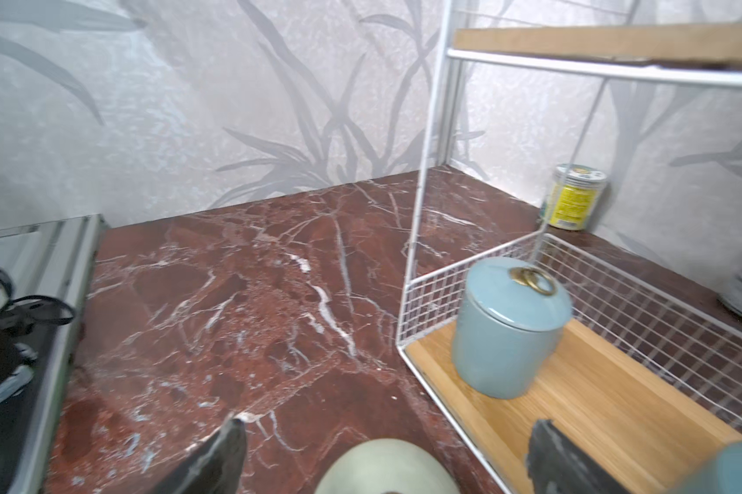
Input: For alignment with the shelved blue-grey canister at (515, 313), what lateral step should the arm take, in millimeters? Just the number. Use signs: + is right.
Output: 91
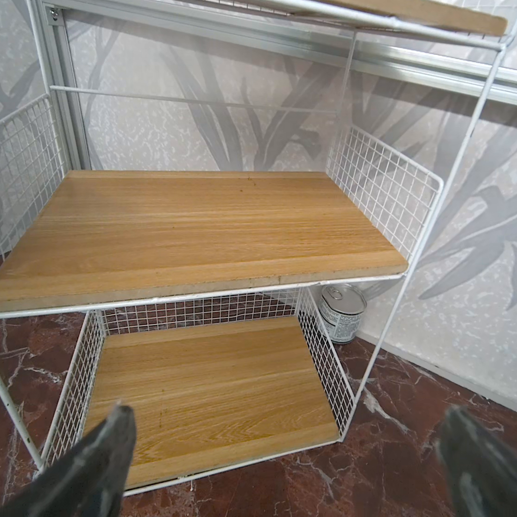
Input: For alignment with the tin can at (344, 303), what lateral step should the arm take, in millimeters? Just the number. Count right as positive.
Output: 90
